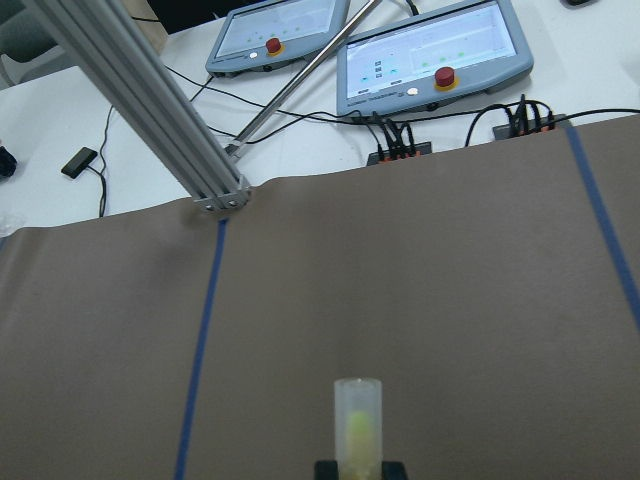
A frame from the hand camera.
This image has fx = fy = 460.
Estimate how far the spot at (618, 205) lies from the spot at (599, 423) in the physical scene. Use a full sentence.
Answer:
From the spot at (599, 423) to the spot at (618, 205) it is 19.8 cm.
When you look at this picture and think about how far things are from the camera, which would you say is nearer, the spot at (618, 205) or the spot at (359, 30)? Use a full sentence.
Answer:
Between the spot at (618, 205) and the spot at (359, 30), the one more in the foreground is the spot at (618, 205).
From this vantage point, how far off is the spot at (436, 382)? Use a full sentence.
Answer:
The photo places the spot at (436, 382) at a depth of 38.4 cm.
